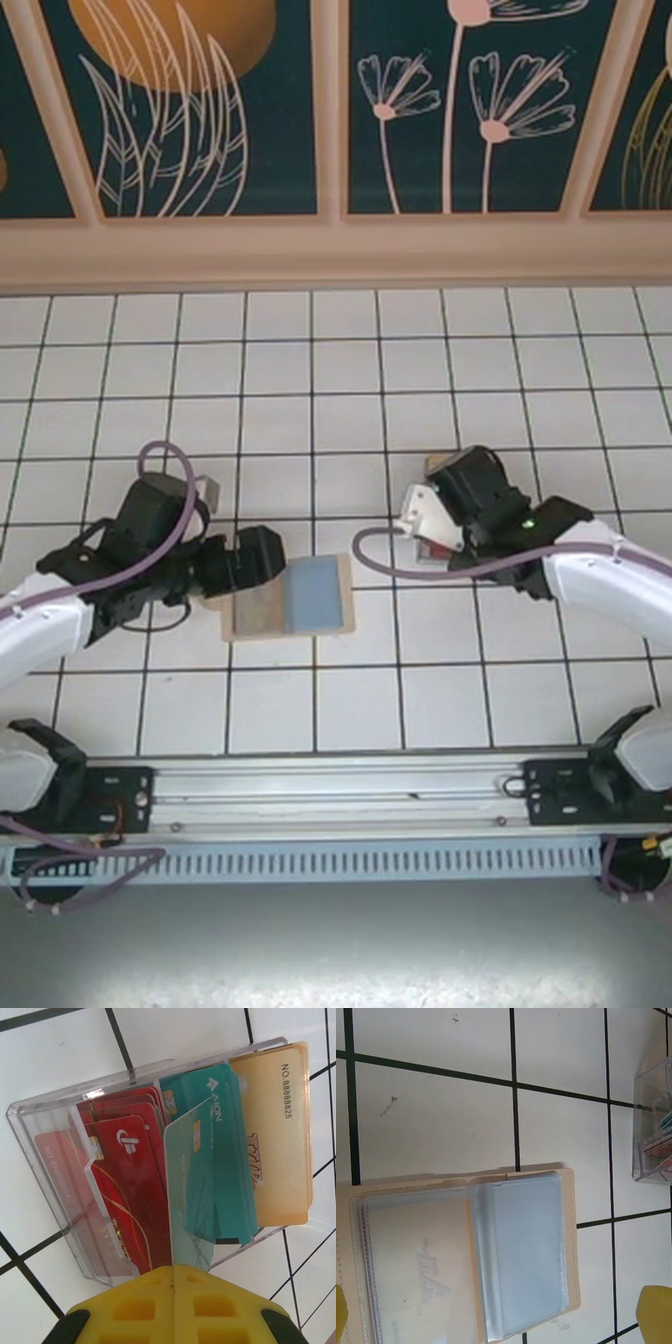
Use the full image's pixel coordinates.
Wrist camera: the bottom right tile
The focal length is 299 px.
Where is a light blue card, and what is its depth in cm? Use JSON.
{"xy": [526, 1249], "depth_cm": 19.1}
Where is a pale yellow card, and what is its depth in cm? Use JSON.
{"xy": [417, 1272], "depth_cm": 15.4}
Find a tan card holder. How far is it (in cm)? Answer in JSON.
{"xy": [342, 1234], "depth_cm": 13.8}
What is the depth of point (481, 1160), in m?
0.181
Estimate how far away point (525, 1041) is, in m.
0.199
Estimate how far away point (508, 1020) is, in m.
0.191
